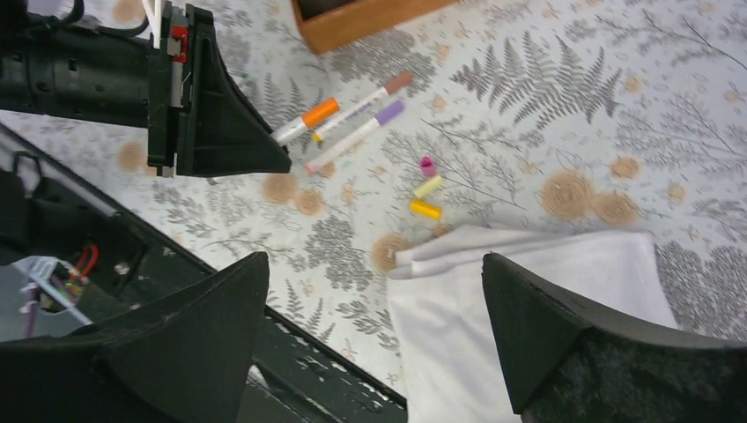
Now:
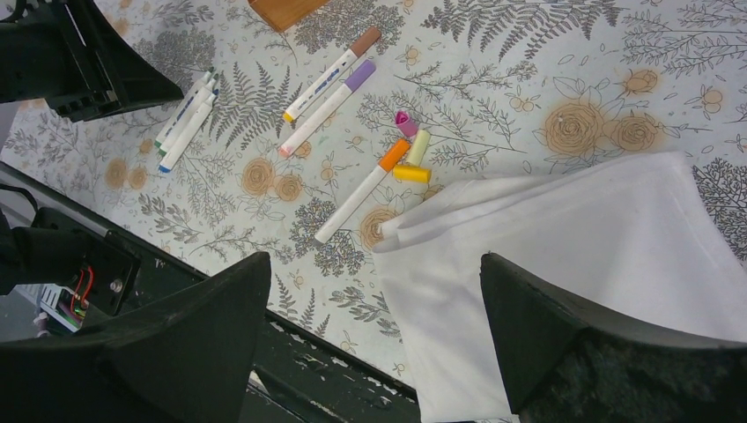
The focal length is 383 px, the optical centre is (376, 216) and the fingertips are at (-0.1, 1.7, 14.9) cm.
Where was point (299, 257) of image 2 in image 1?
[312, 268]
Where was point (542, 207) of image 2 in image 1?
[535, 261]
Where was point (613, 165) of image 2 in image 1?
[596, 236]
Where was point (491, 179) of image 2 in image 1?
[495, 228]
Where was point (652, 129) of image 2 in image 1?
[628, 209]
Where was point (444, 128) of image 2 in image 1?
[458, 174]
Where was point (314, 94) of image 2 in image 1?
[344, 121]
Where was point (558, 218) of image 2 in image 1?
[547, 272]
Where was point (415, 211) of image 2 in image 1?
[427, 246]
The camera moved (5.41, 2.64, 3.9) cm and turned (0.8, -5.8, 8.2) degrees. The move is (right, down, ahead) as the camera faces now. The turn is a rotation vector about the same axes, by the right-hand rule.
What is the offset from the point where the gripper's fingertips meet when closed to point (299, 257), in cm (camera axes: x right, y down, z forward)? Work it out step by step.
In image 1: (312, 268)
Lens distortion: small
Corrected for the turn = (312, 268) rotated by (-0.8, 5.8, -8.2) degrees = (359, 279)
Disparity in x = 359 − 299 = 60 px
Pixels from centre = 359 − 376 = -17 px
Depth = (focal length × move right − pixels from centre × move ahead) / disparity = (383 × 5.41 − (-17) × 3.9) / 60 = (2072.03 − (-66.3)) / 60 = 2138.33 / 60 = 35.6 cm
Right of the camera = (x − centre x) × depth / focal length = (299 − 376) × 35.6 / 383 = -7.2 cm
Down from the camera = (y − centre y) × depth / focal length = (257 − 216) × 35.6 / 383 = 3.8 cm
From the fingertips = (right, down, depth) − fingertips = (-7.2, 3.8, 35.6) − (-0.1, 1.7, 14.9) = (-7.1, 2.1, 20.7) cm
Between the fingers? no
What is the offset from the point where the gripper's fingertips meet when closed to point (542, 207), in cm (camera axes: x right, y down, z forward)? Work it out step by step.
In image 1: (535, 261)
Lens distortion: small
Corrected for the turn = (535, 261) rotated by (-0.8, 5.8, -8.2) degrees = (588, 242)
Disparity in x = 588 − 542 = 46 px
Pixels from centre = 588 − 376 = 212 px
Depth = (focal length × move right − pixels from centre × move ahead) / disparity = (383 × 5.41 − 212 × 3.9) / 46 = (2072.03 − 826.8) / 46 = 1245.23 / 46 = 27.1 cm
Right of the camera = (x − centre x) × depth / focal length = (542 − 376) × 27.1 / 383 = 11.7 cm
Down from the camera = (y − centre y) × depth / focal length = (207 − 216) × 27.1 / 383 = -0.6 cm
From the fingertips = (right, down, depth) − fingertips = (11.7, -0.6, 27.1) − (-0.1, 1.7, 14.9) = (11.8, -2.3, 12.2) cm
Between the fingers? no
